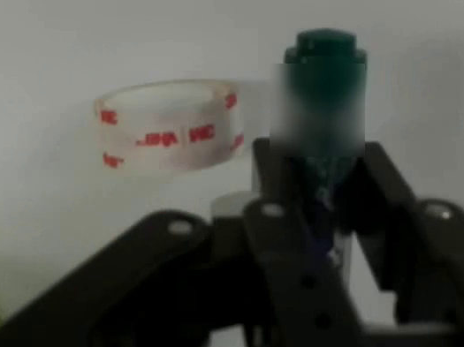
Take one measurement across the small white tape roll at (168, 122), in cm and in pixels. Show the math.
True size: about 4.1 cm
Edges: (97, 135), (239, 118)
Apparent size = sqrt((239 - 97)^2 + (135 - 118)^2) = 143 px
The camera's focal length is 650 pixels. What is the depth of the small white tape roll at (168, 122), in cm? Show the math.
Distance from the camera = focal length * true size / apparent size = 650 * 4.1 / 143 = 18.6 cm
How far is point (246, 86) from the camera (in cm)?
21.2
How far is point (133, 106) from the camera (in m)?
0.184
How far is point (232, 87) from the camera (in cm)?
19.2
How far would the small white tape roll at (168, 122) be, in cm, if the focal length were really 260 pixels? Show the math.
Distance from the camera = focal length * true size / apparent size = 260 * 4.1 / 143 = 7.5 cm
